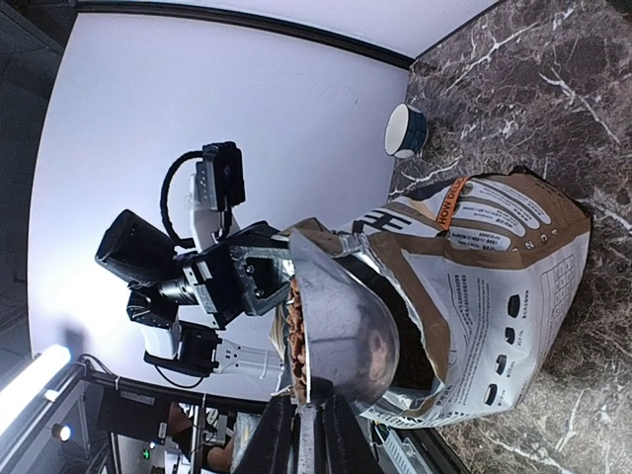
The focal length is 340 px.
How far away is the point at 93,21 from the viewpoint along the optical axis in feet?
2.135

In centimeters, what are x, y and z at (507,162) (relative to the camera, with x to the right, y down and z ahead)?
(27.8, -10.4, 40.6)

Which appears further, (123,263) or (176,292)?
(176,292)

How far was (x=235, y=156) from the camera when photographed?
0.265m

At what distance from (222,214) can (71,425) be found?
4.912 metres

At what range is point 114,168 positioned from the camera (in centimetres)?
72.5

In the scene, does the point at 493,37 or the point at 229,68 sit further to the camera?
the point at 229,68

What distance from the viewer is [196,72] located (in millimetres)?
732

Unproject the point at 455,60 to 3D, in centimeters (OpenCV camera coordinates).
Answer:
(29.2, -34.6, 55.9)

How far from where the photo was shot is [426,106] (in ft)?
2.185

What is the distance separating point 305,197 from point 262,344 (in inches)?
15.28

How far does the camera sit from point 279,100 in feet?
2.556

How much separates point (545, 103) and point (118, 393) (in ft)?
4.094

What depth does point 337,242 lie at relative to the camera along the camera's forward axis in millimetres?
199

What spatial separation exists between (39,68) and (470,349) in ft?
12.298

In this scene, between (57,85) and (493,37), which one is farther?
(57,85)

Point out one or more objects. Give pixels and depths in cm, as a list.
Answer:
- scoop (346,326): 10.8 cm

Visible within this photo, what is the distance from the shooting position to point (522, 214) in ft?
0.738
